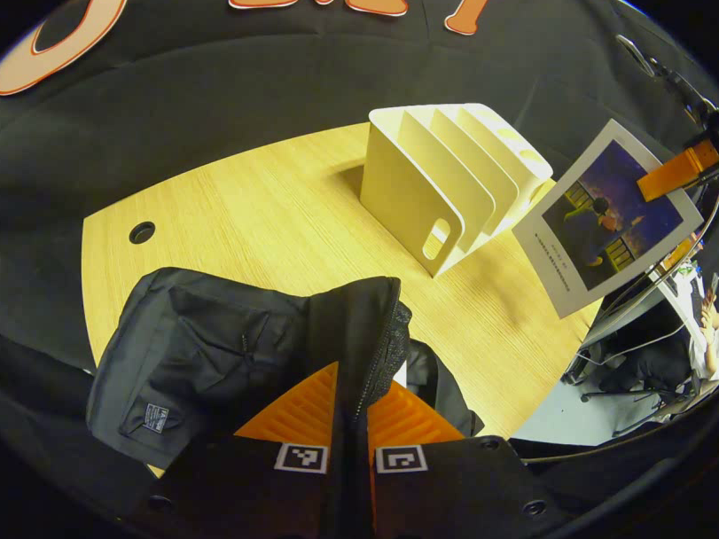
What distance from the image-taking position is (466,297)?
47.5 cm

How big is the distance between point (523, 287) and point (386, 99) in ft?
2.129

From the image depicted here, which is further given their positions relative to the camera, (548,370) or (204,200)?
(204,200)

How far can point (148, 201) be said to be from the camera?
52.5 centimetres

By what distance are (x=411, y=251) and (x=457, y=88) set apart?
26.06 inches

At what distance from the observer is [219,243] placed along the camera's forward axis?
1.606 feet

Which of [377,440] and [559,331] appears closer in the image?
[377,440]

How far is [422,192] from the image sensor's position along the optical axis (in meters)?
0.406

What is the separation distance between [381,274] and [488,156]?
32.0 cm

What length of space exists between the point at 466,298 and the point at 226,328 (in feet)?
1.269

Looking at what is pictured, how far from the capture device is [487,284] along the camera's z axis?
0.493 m

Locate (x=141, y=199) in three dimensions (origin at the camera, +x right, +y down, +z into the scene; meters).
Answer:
(-0.533, -0.190, 0.524)

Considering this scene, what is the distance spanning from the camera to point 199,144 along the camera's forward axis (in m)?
0.507

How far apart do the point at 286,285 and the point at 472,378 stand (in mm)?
347

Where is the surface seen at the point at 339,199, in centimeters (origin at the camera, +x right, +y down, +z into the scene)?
(-4.0, -16.6, 57.8)

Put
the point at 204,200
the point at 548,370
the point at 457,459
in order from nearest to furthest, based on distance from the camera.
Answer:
the point at 457,459
the point at 548,370
the point at 204,200

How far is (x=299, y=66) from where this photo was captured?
449 mm

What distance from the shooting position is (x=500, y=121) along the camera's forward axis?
20.18 inches

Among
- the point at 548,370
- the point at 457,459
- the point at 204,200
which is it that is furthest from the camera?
the point at 204,200

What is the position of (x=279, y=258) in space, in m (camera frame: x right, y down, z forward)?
(-0.141, -0.021, 0.485)

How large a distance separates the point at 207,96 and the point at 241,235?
13.46 inches

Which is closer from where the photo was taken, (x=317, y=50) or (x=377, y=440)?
(x=377, y=440)

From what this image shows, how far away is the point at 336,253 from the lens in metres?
0.502
